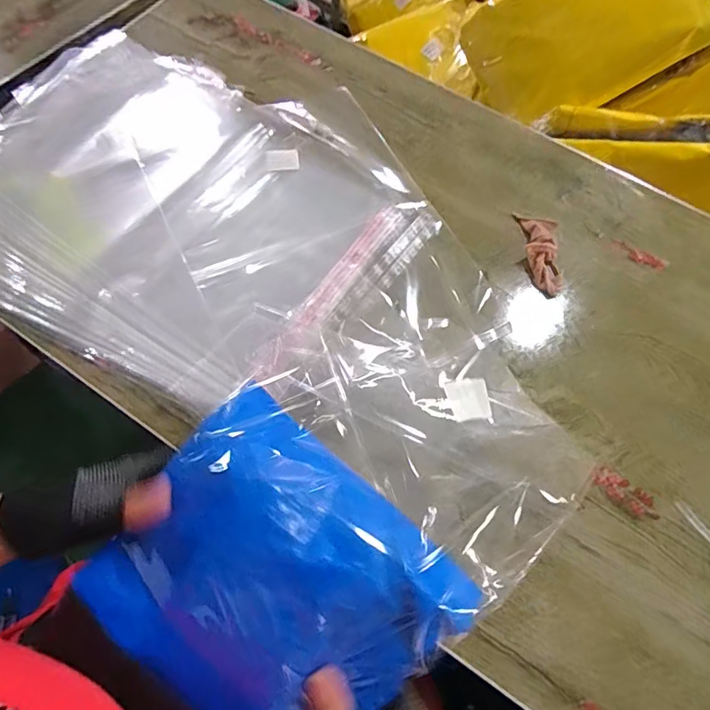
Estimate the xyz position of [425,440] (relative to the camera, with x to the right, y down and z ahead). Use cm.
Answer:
(6.9, 8.5, 45.8)

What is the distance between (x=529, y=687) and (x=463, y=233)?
47.4 centimetres

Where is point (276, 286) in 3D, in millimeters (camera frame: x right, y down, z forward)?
(-87, -74, 544)

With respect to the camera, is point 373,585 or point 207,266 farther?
point 207,266

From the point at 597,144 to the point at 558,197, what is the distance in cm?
10.4

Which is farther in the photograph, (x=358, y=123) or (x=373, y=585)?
(x=358, y=123)

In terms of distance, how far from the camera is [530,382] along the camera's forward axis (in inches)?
19.95

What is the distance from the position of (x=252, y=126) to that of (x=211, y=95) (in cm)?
7.5

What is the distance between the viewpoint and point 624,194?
620 mm

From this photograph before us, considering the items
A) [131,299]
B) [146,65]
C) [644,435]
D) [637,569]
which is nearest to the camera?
[637,569]

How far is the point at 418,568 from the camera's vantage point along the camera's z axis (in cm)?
31.3

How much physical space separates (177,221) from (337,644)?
0.487 metres

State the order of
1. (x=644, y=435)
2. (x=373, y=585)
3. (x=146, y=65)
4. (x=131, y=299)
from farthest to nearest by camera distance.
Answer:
(x=146, y=65)
(x=131, y=299)
(x=644, y=435)
(x=373, y=585)

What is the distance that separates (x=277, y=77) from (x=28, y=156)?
1.112ft

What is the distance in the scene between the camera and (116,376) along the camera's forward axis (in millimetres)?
502

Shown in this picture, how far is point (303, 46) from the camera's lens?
73.3 centimetres

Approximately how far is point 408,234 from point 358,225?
0.061 m

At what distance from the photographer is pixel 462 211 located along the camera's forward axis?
1.996 feet

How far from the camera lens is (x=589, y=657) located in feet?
1.305

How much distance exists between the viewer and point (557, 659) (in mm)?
395

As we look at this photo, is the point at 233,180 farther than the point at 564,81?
No

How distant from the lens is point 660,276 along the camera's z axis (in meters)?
0.573

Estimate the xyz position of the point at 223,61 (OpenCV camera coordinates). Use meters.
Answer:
(-0.186, -0.409, 0.711)
